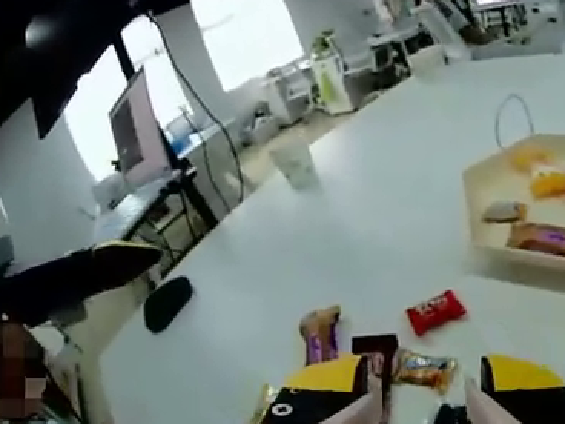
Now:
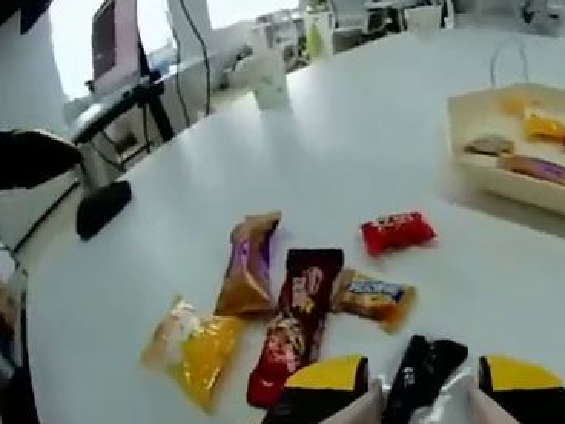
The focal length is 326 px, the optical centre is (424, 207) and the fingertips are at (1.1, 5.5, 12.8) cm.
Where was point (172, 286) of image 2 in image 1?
[255, 375]
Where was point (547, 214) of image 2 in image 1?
[561, 274]
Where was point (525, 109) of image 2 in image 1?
[532, 167]
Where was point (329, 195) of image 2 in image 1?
[374, 282]
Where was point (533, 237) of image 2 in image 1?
[551, 298]
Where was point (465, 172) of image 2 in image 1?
[484, 251]
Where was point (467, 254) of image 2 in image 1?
[495, 323]
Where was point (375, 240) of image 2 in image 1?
[419, 323]
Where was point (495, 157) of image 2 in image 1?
[509, 225]
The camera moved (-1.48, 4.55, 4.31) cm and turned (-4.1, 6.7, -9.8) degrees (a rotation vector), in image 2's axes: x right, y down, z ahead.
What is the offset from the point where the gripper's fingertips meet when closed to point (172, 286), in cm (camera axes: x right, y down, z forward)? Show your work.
In image 1: (255, 375)
Lens distortion: too large to triangulate
Depth by eye ≈ 17.6 cm
Right of the camera ≈ -18.0 cm
Down from the camera ≈ 5.6 cm
From the fingertips = (right, down, depth) - fingertips = (-18.0, 5.6, 17.6) - (1.1, 5.5, 12.8) = (-19.1, 0.1, 4.8) cm
Between the fingers? no
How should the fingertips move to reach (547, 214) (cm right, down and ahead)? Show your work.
In image 1: (561, 274)
Lens distortion: too large to triangulate
Depth by eye ≈ 21.0 cm
Right of the camera ≈ 8.3 cm
Down from the camera ≈ 0.5 cm
From the fingertips = (right, down, depth) - fingertips = (8.3, 0.5, 21.0) - (1.1, 5.5, 12.8) = (7.2, -5.0, 8.2) cm
Between the fingers? no
